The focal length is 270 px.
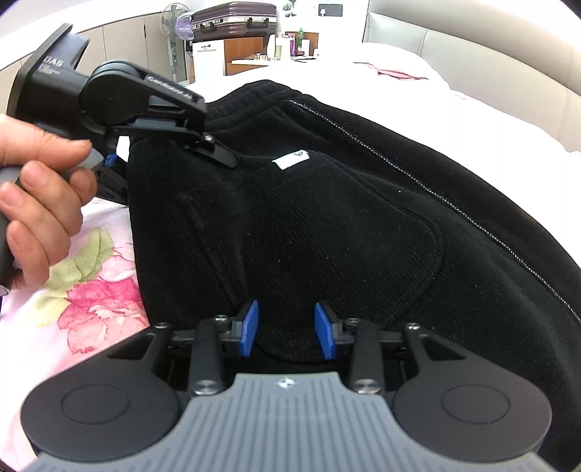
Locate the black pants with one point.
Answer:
(345, 225)

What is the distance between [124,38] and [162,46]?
0.44 meters

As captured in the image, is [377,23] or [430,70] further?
[377,23]

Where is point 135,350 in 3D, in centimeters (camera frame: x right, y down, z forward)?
(-4.8, 3.5, 7.1)

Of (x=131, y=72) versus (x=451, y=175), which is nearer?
(x=131, y=72)

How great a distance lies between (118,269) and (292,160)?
0.496 feet

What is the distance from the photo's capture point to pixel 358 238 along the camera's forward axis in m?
0.15

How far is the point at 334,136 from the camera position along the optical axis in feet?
0.74

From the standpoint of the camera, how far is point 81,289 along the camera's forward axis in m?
0.14

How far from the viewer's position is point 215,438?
0.04 m

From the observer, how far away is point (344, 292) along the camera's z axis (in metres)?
0.14

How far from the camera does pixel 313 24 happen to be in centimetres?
126.7

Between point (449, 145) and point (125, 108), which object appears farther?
point (449, 145)

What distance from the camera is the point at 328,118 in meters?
0.23

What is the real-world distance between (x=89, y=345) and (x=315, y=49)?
5.673 ft

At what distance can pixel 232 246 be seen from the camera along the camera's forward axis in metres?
0.16

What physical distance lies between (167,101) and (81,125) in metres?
0.06

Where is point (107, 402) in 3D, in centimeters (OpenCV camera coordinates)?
(-4.1, 3.7, 4.3)
